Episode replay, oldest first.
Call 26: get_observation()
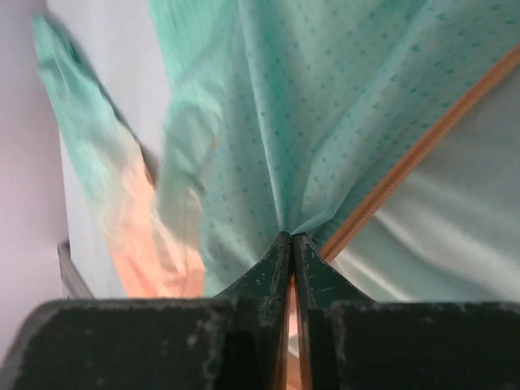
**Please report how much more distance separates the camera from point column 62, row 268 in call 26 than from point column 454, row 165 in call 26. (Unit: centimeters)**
59.3

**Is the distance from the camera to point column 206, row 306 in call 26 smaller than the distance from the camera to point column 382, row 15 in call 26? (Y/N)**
Y

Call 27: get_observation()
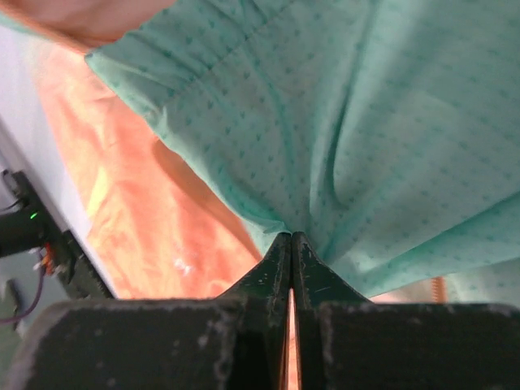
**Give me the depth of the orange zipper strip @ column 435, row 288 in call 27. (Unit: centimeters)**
15.4

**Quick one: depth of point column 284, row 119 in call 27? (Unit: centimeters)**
17.0

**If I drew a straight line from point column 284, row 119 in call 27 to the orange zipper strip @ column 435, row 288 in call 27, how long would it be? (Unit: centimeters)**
10.7

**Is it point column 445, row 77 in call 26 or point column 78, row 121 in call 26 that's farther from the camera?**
point column 78, row 121 in call 26

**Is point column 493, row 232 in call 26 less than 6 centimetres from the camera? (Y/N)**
N

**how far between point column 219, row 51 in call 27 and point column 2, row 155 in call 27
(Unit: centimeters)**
60.0

